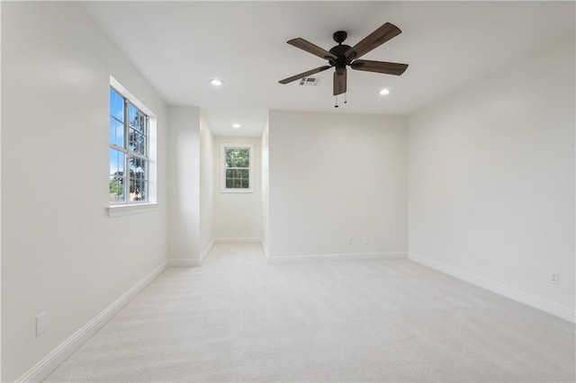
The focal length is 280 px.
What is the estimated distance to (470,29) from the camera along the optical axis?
236 centimetres

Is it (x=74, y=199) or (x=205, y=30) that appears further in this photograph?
(x=205, y=30)

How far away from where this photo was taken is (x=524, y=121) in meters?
2.89

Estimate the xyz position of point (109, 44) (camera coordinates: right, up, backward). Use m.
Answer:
(-1.59, 1.31, -2.47)

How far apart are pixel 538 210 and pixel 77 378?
4.01 meters

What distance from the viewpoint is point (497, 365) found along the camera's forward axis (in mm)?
1812

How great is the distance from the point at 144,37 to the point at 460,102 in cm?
381

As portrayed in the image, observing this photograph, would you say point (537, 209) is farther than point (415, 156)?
No

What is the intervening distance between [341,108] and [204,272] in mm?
3357

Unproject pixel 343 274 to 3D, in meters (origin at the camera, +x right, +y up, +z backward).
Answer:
(0.79, -1.18, -3.94)

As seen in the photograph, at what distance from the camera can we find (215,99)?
4070mm

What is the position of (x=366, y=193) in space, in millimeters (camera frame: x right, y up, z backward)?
(1392, -40, -4914)

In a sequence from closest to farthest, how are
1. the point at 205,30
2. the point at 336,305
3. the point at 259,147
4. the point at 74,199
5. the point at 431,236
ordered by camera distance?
the point at 74,199, the point at 205,30, the point at 336,305, the point at 431,236, the point at 259,147

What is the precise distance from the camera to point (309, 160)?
475 centimetres

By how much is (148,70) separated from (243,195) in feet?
13.4

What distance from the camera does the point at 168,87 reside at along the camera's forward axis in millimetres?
3605

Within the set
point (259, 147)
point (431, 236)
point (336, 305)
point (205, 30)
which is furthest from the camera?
point (259, 147)

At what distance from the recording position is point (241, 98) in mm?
4047

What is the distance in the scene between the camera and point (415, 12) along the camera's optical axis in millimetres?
2146

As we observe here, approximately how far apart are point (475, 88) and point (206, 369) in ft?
13.5

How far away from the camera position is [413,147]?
486 centimetres

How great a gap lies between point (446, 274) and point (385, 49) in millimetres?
3117

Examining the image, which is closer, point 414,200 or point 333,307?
point 333,307
